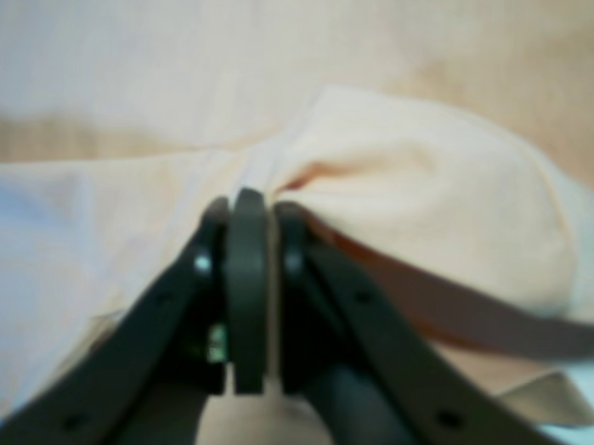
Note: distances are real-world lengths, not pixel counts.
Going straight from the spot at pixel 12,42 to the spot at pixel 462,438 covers 27.5 cm.
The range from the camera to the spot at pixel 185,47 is 20.8 cm.
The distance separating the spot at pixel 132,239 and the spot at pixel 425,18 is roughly 14.4 cm.
